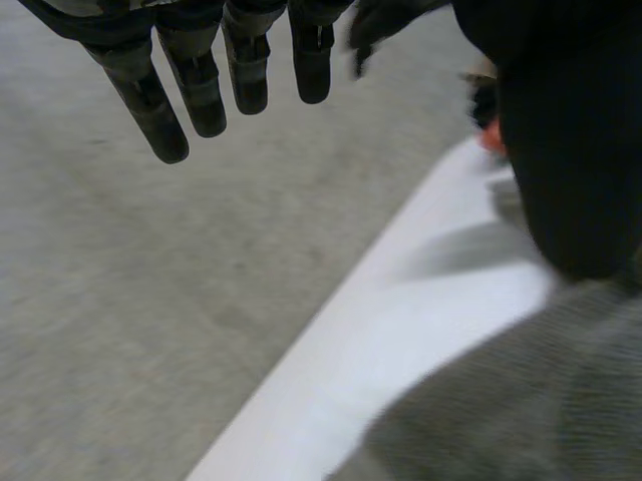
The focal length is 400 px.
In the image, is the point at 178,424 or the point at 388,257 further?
the point at 388,257

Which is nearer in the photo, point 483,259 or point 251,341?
point 483,259

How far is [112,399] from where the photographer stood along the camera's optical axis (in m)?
0.516

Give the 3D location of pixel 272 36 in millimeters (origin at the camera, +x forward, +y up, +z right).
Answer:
(742, 394, -94)

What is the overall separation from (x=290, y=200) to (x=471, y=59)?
2.267ft

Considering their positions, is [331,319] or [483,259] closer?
[483,259]

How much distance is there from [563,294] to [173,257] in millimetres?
498

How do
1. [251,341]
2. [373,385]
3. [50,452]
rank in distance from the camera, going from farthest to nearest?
[251,341] → [50,452] → [373,385]

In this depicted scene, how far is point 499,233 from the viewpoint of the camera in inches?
17.34

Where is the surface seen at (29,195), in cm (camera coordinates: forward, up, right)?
(51.4, 6.3, -38.6)

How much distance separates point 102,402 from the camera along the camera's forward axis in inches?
20.09

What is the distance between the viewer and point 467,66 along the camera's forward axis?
101.1 centimetres

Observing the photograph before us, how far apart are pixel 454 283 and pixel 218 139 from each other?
445mm

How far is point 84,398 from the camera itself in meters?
0.502

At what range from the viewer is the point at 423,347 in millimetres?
377

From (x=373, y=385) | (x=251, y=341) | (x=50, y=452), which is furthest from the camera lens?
(x=251, y=341)

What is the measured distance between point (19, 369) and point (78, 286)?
0.116 metres

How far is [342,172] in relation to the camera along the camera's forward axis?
2.495ft

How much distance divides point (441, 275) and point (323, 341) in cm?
19.9

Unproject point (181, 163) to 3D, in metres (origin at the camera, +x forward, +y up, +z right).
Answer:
(0.617, 0.126, -0.221)

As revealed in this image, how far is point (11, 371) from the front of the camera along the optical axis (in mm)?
472

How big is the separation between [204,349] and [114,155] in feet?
1.029

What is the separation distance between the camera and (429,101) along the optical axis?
3.010 feet
